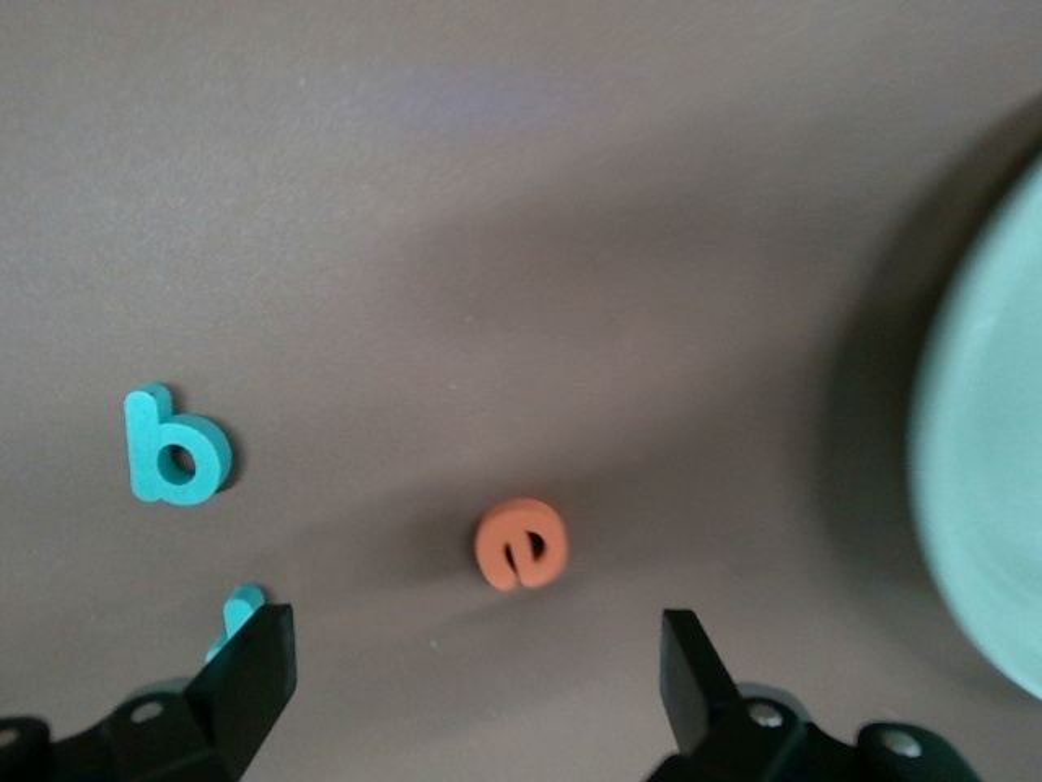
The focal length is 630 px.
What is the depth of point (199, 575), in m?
0.188
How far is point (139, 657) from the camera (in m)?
0.195
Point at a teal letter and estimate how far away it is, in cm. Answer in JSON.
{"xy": [157, 430], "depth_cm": 16.7}
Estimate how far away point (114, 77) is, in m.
0.149
